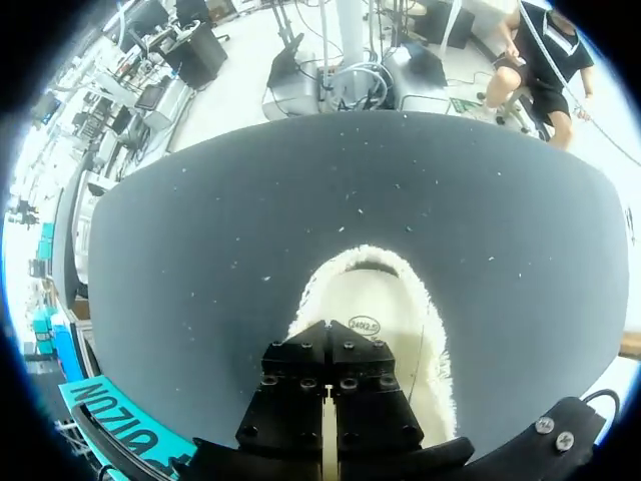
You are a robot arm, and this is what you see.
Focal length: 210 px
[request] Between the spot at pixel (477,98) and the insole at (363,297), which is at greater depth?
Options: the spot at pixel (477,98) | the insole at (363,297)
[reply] the spot at pixel (477,98)
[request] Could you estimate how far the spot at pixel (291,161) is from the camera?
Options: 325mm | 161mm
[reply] 161mm
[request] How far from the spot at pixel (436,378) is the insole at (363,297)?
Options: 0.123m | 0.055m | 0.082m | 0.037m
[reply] 0.055m
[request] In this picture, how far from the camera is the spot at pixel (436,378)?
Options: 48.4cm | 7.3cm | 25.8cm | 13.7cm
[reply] 7.3cm
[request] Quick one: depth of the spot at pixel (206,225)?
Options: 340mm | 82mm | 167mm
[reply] 167mm
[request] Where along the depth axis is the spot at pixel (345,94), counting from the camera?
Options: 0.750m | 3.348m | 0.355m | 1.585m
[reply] 0.750m
